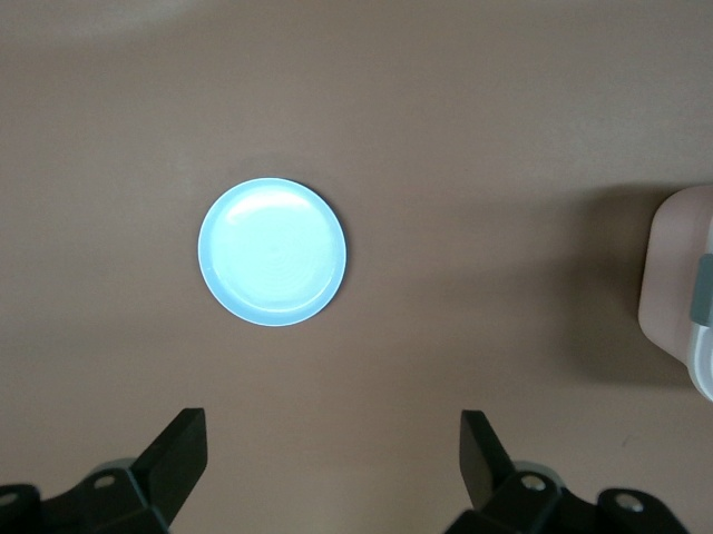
To grasp the light blue plate @ (271, 239), the jaws have to slide left.
Seen from the hand camera, aiming at the light blue plate @ (271, 239) calls for a shift up.
Measured along the approach axis, the fingertips are short of the light blue plate @ (271, 239) by 0.386 m.
